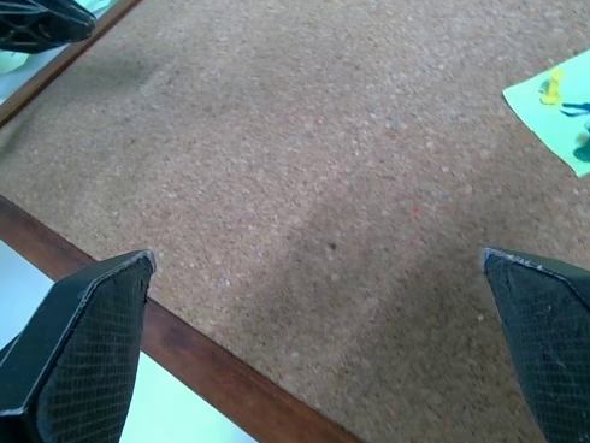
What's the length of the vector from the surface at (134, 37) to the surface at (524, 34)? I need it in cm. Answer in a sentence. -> The surface at (524, 34) lies at a distance from the surface at (134, 37) of about 24.1 cm.
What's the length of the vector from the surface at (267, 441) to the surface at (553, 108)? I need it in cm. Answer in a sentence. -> The surface at (553, 108) lies at a distance from the surface at (267, 441) of about 17.1 cm.
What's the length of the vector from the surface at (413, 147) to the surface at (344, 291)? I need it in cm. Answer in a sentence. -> The surface at (344, 291) lies at a distance from the surface at (413, 147) of about 7.3 cm.
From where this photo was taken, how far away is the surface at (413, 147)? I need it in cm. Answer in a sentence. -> The range from the camera to the surface at (413, 147) is 20.8 cm.
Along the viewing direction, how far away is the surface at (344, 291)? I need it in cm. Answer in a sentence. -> The scene depth at the surface at (344, 291) is 17.9 cm.
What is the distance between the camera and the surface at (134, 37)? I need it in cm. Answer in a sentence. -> The distance from the camera to the surface at (134, 37) is 32.1 cm.
